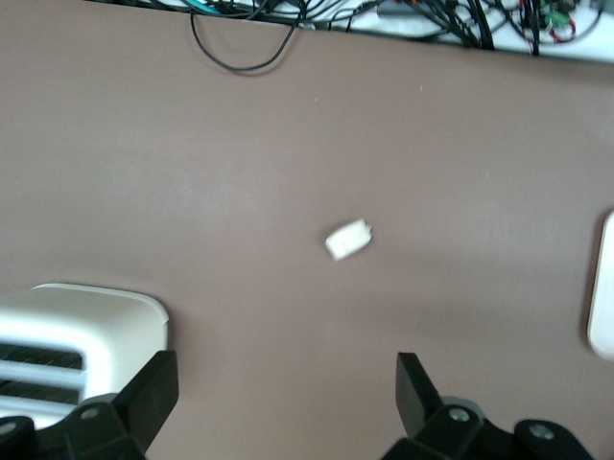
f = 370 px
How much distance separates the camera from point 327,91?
550 millimetres or so.
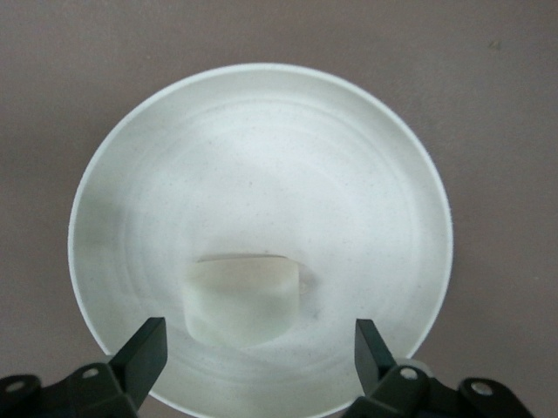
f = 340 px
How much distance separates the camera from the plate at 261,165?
184 millimetres or so.
